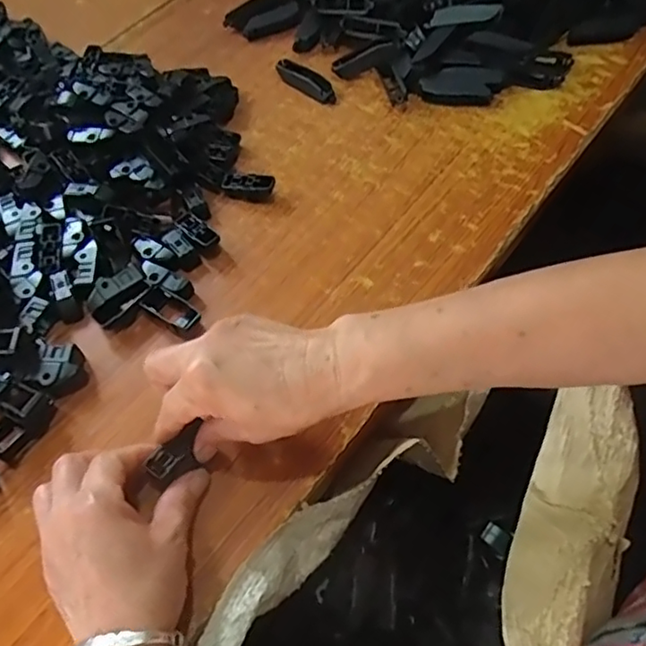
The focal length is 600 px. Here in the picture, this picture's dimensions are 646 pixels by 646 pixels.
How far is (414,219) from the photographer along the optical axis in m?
0.519

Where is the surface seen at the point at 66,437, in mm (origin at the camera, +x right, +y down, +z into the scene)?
(-187, 83, 436)

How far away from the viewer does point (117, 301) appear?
18.86 inches

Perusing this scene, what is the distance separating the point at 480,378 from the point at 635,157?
566 millimetres

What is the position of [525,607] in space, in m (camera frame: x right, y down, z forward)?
(0.117, 0.164, 0.344)

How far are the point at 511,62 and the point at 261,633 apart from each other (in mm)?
557

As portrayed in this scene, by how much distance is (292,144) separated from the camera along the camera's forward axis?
0.578m

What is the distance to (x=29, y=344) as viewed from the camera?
0.448m

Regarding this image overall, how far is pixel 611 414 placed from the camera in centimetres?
42.6

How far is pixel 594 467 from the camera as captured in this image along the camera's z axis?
1.338 ft

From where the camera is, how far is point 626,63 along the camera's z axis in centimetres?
60.3

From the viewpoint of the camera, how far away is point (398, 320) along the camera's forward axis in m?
0.341

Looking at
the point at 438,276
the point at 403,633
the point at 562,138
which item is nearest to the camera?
the point at 403,633

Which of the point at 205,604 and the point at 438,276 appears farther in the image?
the point at 438,276

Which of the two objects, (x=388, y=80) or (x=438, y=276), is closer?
(x=438, y=276)

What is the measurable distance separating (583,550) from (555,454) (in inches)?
2.80

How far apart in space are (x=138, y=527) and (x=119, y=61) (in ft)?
1.629

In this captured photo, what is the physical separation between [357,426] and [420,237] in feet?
0.591

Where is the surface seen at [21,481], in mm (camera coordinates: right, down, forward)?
(-213, 112, 421)

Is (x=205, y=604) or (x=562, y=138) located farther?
(x=562, y=138)

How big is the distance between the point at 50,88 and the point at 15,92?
0.116 ft

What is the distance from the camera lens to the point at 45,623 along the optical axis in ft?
1.221

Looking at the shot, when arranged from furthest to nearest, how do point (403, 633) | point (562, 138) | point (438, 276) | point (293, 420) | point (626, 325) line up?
1. point (562, 138)
2. point (438, 276)
3. point (403, 633)
4. point (293, 420)
5. point (626, 325)
